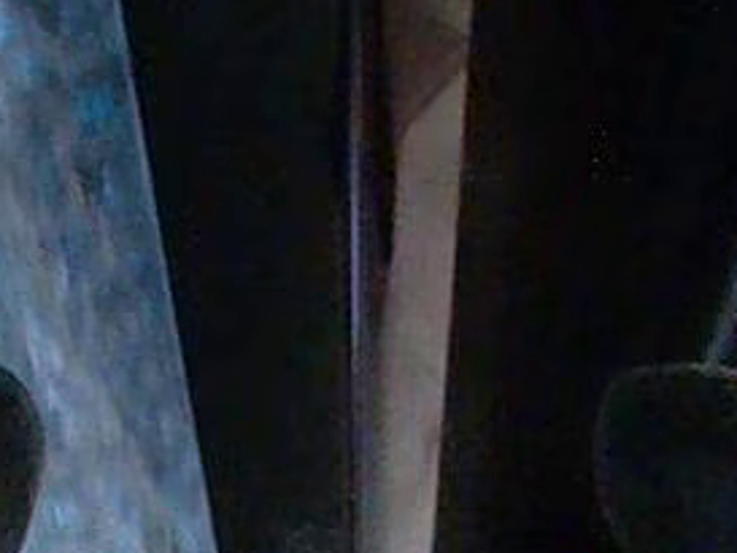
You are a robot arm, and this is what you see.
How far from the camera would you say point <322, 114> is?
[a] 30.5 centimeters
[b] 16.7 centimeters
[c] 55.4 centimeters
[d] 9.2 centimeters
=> [d]
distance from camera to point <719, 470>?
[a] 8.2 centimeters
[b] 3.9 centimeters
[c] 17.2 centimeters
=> [a]
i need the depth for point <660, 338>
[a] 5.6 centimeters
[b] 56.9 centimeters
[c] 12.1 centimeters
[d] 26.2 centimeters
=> [c]
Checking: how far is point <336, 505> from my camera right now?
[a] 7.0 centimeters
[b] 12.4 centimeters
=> [b]
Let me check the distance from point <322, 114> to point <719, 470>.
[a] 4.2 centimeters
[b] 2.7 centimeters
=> [a]
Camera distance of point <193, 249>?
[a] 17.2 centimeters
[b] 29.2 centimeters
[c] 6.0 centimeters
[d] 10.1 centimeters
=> [d]
